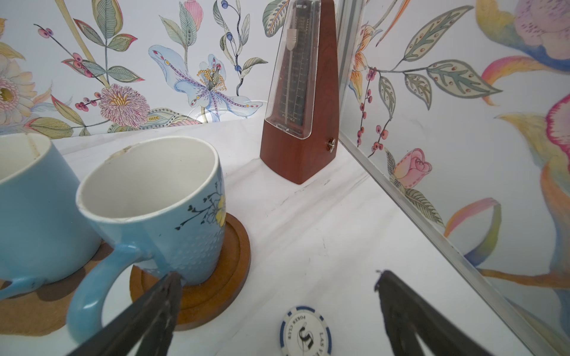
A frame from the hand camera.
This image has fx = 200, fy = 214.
With respect to the fingers, the dark wooden coaster at (206, 298) is located on the left.
In the gripper's frame, the dark wooden coaster at (206, 298)'s up/down displacement from the approach line is 8.0 cm down.
Moving straight along its axis, the tool tip reaches the level of the dark wooden coaster at (206, 298) after 4.3 cm.
The light blue cup at (50, 241) is located 18.7 cm from the end effector's fingertips.
